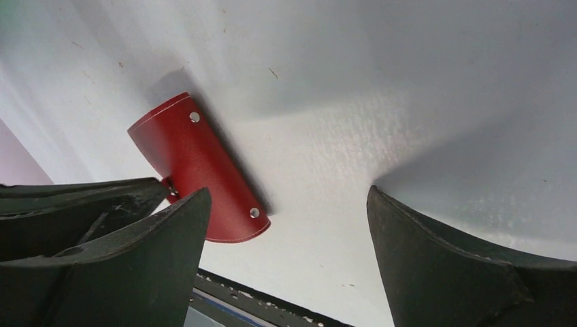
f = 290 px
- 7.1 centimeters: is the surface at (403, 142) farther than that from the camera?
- yep
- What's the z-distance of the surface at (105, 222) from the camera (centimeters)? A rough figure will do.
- 17 centimeters
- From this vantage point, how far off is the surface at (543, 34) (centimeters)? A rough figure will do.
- 8 centimeters
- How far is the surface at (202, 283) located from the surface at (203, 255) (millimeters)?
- 83 millimeters
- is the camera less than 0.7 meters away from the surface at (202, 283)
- yep
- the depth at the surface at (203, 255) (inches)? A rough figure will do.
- 14 inches
